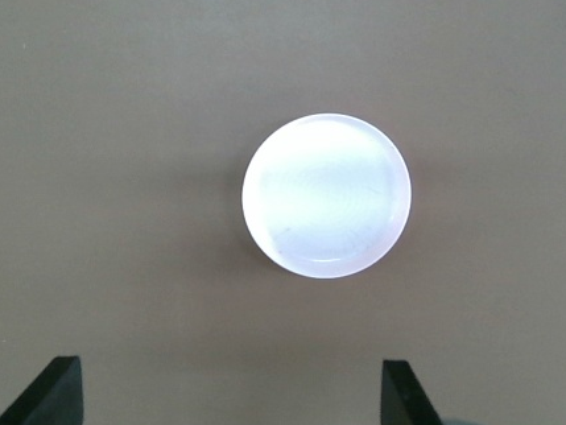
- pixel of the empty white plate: column 325, row 196
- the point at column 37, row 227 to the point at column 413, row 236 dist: 435 mm
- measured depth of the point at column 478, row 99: 558 mm
